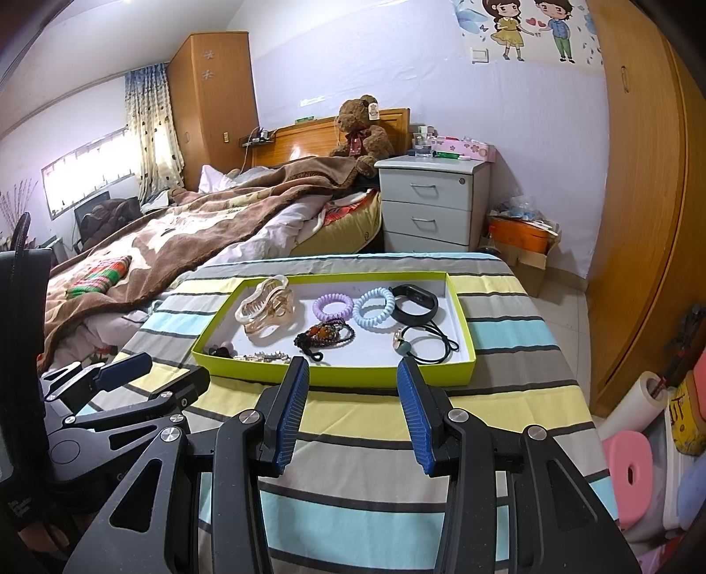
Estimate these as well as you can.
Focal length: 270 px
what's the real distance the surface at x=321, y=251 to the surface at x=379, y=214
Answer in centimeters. 33.6 cm
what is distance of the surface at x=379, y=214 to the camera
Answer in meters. 1.116 m
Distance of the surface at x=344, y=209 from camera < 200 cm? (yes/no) Yes
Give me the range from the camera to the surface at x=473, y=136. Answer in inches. 42.5 in
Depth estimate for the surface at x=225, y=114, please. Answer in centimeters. 167.8 cm
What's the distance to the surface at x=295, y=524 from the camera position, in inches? 5.3 in
